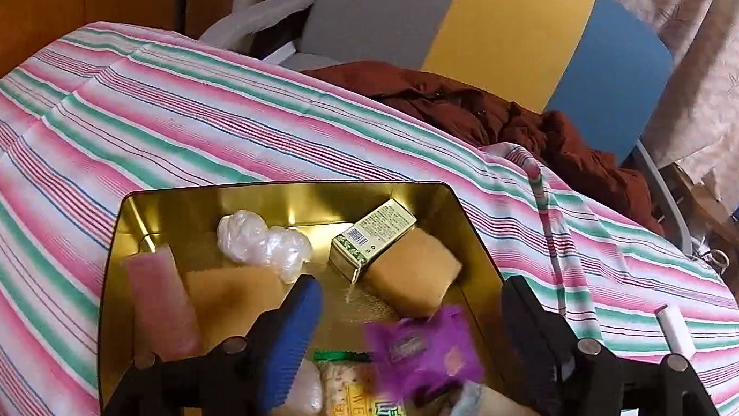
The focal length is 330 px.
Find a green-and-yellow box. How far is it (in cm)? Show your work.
Location: (373, 243)
Endpoints: (355, 222), (383, 252)
Apparent size = √((383 - 355)² + (252 - 222)²) = 41 px
Physical size ≈ 3.2 cm
Depth = focal length · physical size / apparent size = 330 · 3.2 / 41 = 25.8 cm
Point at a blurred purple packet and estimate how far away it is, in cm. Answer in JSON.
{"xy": [424, 347], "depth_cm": 18.4}
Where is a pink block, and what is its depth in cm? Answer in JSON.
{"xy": [161, 304], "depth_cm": 14.1}
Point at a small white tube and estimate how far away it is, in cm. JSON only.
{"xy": [676, 331], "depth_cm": 33.2}
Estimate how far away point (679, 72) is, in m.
0.818
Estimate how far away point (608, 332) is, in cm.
30.8
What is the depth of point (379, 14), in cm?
83.1
